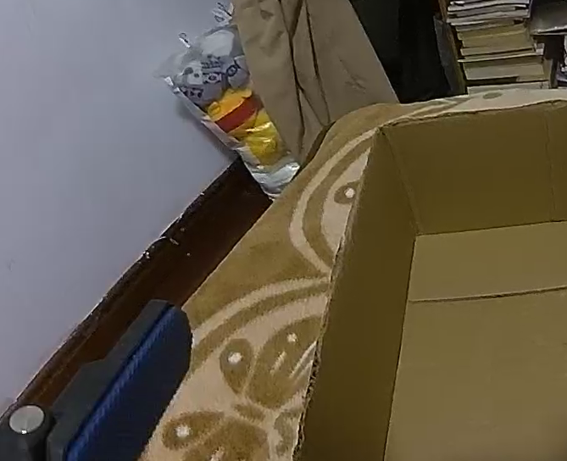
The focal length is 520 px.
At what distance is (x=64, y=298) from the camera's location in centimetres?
111.9

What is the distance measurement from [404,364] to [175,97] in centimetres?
107.3

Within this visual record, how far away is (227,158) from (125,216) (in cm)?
35.1

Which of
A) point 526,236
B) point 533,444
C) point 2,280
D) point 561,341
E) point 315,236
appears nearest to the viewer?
point 533,444

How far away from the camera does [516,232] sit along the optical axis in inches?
14.38

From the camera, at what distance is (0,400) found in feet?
3.268

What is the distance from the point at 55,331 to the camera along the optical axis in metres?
1.103

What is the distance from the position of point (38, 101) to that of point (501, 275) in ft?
3.268

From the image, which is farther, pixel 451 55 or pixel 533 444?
pixel 451 55

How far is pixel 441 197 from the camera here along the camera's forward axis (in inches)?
14.74

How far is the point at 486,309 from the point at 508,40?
911 mm

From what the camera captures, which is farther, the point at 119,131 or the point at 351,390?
the point at 119,131

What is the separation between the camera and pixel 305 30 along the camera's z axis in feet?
3.648

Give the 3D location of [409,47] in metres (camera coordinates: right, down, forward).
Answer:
(0.305, -0.455, 1.217)

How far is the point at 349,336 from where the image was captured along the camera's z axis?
262mm

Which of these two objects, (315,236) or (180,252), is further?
(180,252)

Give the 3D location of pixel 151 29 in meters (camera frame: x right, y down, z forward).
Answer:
(-0.337, -0.463, 1.172)

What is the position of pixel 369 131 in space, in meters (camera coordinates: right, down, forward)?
(0.104, -0.120, 0.625)

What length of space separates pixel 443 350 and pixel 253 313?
17.8cm

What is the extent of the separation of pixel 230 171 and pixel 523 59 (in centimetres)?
80.7

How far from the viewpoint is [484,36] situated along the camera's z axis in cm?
104.3

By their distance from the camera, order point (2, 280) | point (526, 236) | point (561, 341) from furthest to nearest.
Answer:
point (2, 280)
point (526, 236)
point (561, 341)

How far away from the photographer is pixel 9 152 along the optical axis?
980 millimetres
